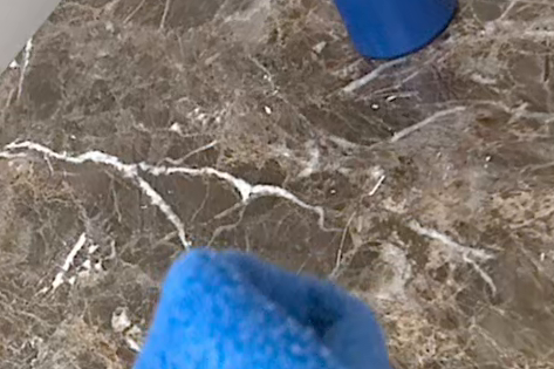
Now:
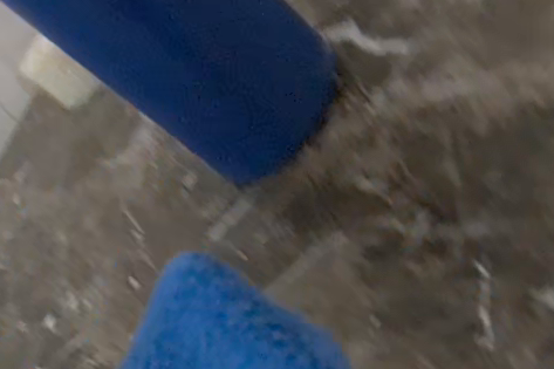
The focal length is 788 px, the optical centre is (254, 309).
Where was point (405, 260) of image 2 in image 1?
[510, 128]
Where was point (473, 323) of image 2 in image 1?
out of view
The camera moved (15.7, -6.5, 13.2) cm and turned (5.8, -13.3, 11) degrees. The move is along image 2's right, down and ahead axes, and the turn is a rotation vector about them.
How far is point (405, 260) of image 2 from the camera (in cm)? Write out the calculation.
In image 1: (510, 128)
Lens distortion: small, but non-square pixels can throw off triangulation
Depth ≈ 23.4 cm
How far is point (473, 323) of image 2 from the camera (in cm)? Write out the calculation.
In image 1: out of view, so can't triangulate
Depth ≈ 20.5 cm
